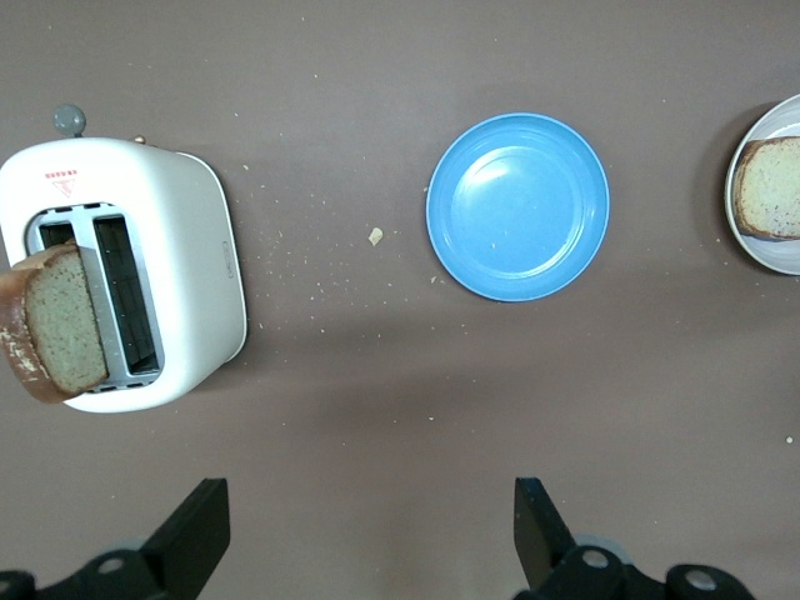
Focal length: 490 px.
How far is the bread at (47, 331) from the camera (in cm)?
34.3
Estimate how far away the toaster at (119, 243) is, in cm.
38.6
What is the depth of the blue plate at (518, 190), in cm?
52.4
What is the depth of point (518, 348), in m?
0.571
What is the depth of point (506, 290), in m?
0.543
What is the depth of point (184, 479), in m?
0.587
